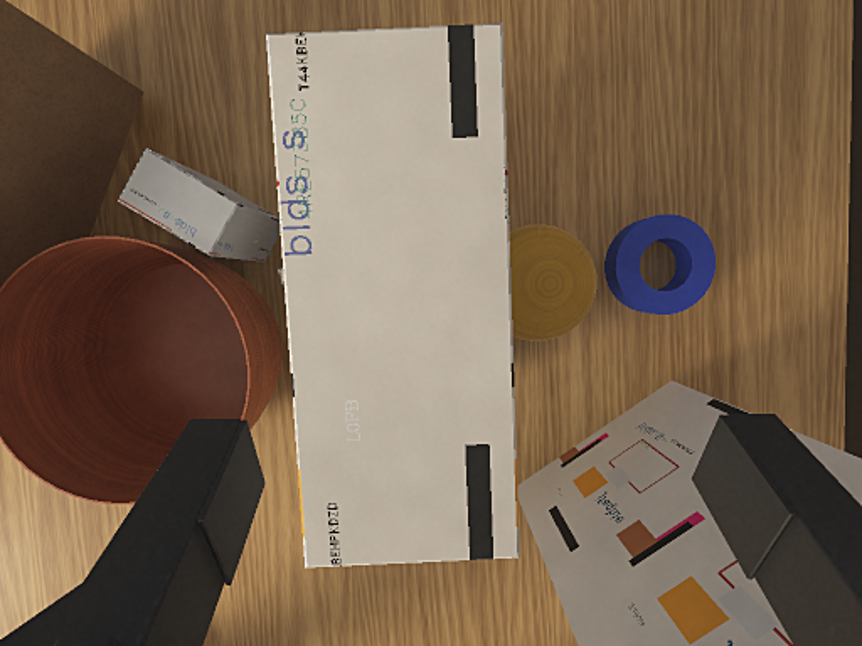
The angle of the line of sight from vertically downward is 5 deg.
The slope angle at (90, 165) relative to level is 90 deg.
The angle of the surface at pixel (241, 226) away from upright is 0 deg.
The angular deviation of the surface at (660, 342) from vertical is 90 deg.
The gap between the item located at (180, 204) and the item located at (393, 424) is 2.0 inches.
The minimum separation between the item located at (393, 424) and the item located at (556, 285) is 0.3 inches.
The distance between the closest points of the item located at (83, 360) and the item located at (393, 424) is 2.0 inches.
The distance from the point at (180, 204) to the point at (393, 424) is 6.7 inches.
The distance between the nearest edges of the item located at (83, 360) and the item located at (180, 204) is 0.3 inches.
